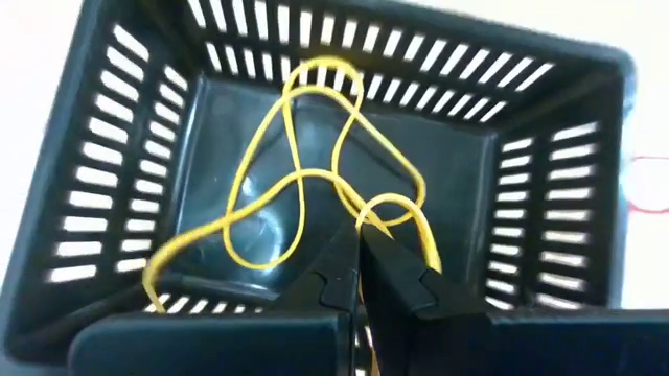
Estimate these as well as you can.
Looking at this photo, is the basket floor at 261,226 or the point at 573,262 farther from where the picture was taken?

The basket floor at 261,226

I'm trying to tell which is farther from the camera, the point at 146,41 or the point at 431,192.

The point at 431,192

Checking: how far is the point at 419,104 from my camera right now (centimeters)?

13.7 centimetres

